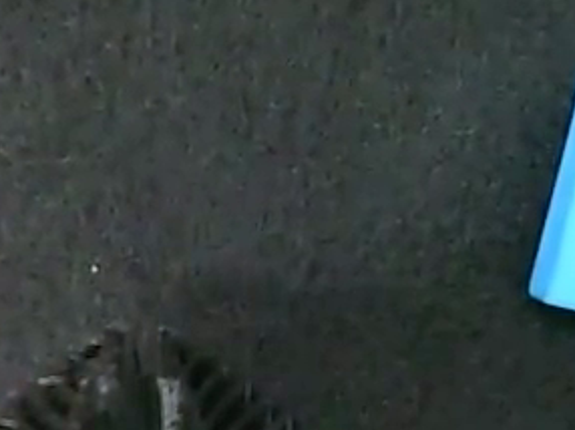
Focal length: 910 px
| the point at 270,344 z distance from camera | 136 millimeters. |
| distance camera to the point at 463,135 | 137 millimeters. |
| sensor-to-point at 368,39 distance | 135 millimeters. |
| distance from the point at 463,135 to the point at 425,250 | 18 millimeters. |
| range to the point at 320,25 | 134 millimeters. |
| lens-to-point at 123,9 distance | 131 millimeters. |
| spatial distance the point at 270,344 to the point at 109,209 | 31 millimeters. |
| the point at 109,209 camera distance | 132 millimeters. |
